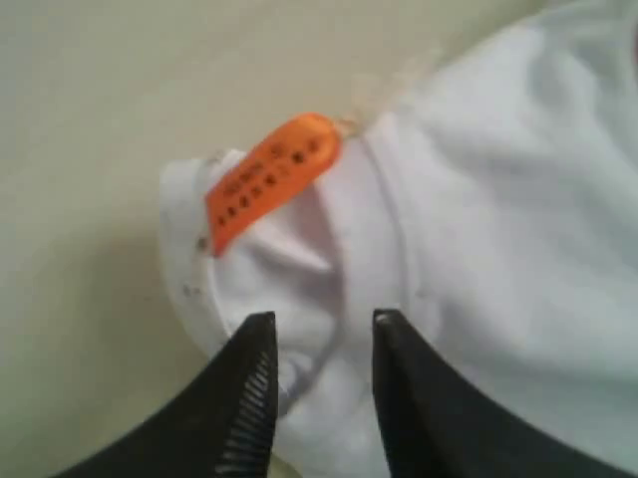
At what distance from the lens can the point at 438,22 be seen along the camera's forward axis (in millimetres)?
184

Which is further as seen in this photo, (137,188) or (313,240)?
(137,188)

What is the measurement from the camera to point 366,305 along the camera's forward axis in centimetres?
17.5

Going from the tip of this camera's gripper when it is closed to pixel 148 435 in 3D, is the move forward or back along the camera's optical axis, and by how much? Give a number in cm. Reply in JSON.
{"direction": "back", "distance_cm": 5.1}

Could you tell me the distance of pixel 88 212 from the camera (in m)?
0.217

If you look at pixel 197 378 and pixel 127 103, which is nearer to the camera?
pixel 197 378

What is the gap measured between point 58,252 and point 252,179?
0.431 ft

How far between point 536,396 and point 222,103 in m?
0.163

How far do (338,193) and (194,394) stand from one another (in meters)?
0.104

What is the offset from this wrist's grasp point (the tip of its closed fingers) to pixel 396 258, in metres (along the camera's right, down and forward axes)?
(0.026, -0.017, 0.054)

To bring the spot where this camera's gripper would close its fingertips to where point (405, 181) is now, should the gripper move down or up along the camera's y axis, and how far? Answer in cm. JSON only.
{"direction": "up", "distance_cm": 4.4}

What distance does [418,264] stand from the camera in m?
0.173

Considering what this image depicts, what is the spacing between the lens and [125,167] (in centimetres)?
21.3

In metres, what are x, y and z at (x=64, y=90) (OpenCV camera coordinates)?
(-0.112, -0.056, 0.220)

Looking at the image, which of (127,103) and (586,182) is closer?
(586,182)

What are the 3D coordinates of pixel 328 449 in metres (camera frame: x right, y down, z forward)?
(0.004, 0.086, 0.182)

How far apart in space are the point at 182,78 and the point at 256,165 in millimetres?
94

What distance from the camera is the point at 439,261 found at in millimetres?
174

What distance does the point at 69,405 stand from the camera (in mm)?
218

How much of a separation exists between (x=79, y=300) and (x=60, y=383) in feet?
0.126

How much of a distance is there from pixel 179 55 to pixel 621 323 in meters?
0.195

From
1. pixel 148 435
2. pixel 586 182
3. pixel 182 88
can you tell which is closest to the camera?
pixel 148 435

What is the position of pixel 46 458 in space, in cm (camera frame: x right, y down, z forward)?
(-12.0, 10.8, 22.0)

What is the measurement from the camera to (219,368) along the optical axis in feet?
0.292

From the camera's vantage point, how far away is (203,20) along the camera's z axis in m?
0.206

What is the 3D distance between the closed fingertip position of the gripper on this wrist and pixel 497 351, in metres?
0.083

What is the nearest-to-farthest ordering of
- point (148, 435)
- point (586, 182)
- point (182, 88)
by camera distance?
point (148, 435)
point (586, 182)
point (182, 88)
